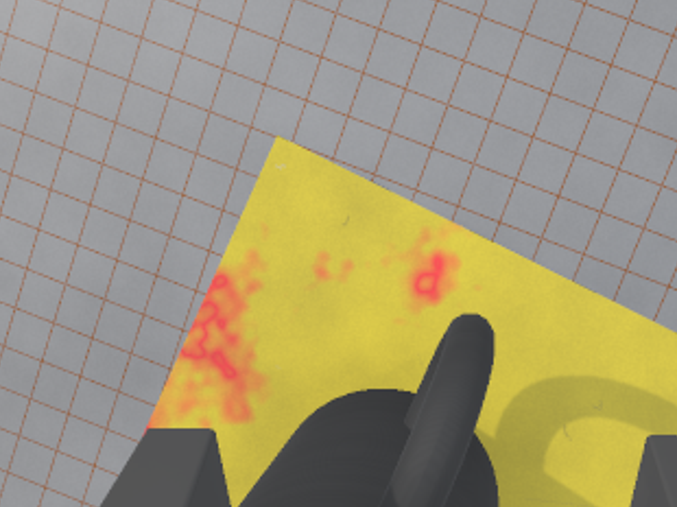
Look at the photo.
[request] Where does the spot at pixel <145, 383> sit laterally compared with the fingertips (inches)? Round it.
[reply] 3 in to the left.
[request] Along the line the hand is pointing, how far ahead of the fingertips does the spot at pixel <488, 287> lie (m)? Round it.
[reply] 0.10 m or so.
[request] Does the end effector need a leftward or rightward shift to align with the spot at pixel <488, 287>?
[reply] Right, as far as I can tell.
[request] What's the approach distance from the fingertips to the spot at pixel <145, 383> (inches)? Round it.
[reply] The spot at pixel <145, 383>: 3 in.
